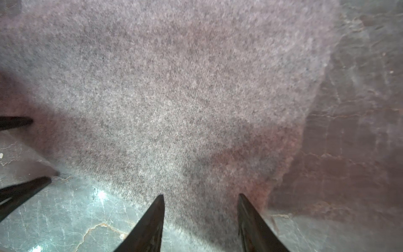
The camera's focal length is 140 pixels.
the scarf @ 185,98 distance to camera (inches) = 4.6
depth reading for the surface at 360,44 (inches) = 4.6
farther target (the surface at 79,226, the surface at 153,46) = surface at 79,226
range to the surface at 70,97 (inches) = 5.4
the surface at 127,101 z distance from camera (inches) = 4.9
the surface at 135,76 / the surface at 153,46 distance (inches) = 1.2
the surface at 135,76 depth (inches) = 4.9
